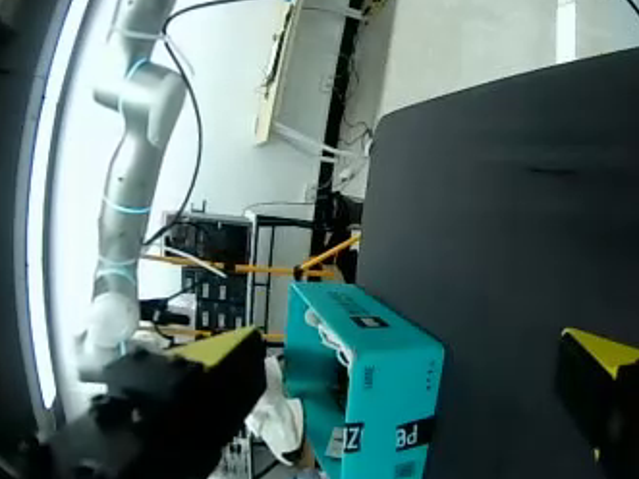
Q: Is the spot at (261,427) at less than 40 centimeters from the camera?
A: No.
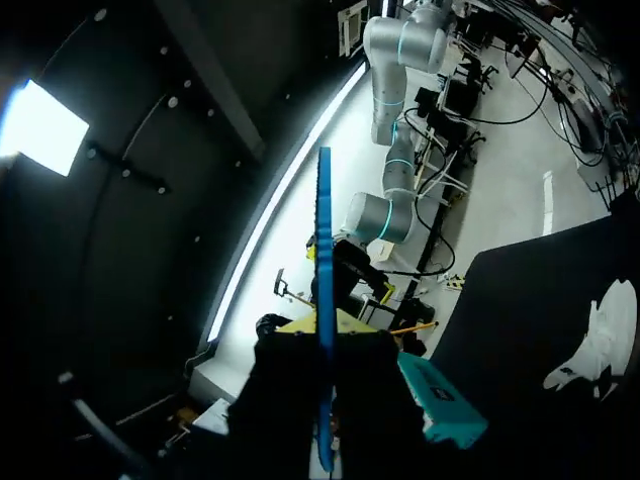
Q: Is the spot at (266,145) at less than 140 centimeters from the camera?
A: No.
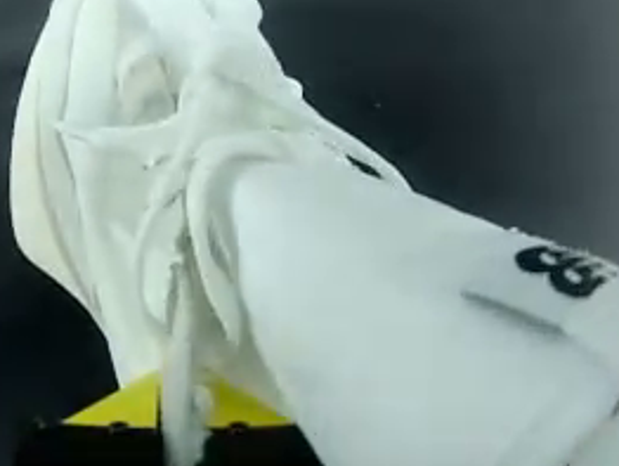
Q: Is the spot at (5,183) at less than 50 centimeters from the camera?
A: Yes.
